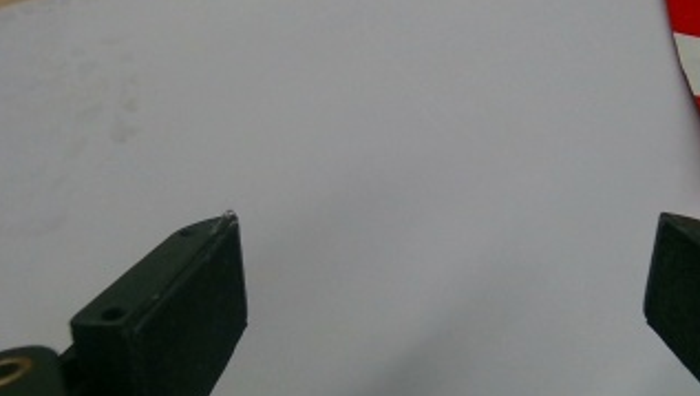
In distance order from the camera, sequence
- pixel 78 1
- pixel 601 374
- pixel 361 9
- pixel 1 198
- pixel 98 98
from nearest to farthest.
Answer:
pixel 601 374
pixel 1 198
pixel 98 98
pixel 361 9
pixel 78 1

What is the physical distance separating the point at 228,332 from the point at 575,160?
0.165 metres

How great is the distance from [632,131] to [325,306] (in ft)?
0.507

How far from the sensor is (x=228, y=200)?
20.7 cm

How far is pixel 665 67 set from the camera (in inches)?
9.03

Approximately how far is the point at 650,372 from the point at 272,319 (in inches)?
4.85

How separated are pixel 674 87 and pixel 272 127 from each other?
19.5cm

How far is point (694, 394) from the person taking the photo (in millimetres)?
132

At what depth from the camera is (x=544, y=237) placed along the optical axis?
17.5cm

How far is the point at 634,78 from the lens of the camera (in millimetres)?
226

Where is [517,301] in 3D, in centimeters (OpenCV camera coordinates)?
(5.8, 3.6, 16.0)

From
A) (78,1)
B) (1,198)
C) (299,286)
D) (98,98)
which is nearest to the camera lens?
(299,286)

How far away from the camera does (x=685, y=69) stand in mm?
223

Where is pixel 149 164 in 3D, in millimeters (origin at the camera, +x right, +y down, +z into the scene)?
(-91, -15, 227)

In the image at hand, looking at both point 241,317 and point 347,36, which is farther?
point 347,36

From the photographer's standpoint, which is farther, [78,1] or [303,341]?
[78,1]

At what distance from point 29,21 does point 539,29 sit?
31.7 cm

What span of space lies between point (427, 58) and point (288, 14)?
0.098 meters

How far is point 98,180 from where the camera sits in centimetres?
22.3

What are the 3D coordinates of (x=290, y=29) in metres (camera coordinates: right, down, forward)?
(-0.034, -0.099, 0.289)

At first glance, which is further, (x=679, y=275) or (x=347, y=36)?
(x=347, y=36)

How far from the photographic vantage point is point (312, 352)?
158 millimetres

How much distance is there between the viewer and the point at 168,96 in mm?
259
